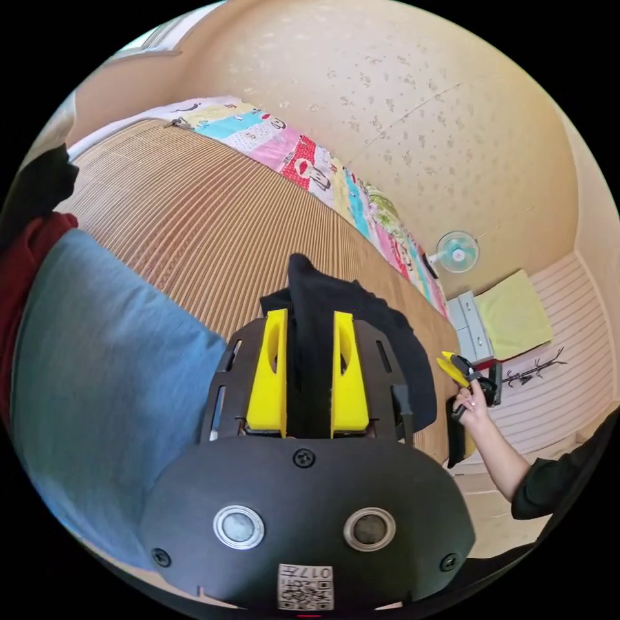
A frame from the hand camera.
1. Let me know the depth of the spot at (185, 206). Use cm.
It's about 23.8 cm away.
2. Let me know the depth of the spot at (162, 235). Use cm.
It's about 20.1 cm away.
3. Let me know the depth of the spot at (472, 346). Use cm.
It's about 172.5 cm away.
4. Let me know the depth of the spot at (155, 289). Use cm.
It's about 15.1 cm away.
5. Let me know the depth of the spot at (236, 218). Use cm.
It's about 29.9 cm away.
